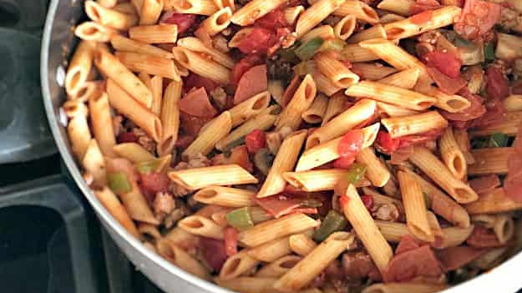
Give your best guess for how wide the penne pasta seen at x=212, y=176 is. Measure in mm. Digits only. 10
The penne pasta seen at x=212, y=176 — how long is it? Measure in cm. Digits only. 4.3
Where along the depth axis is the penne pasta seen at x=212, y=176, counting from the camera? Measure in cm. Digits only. 70.3
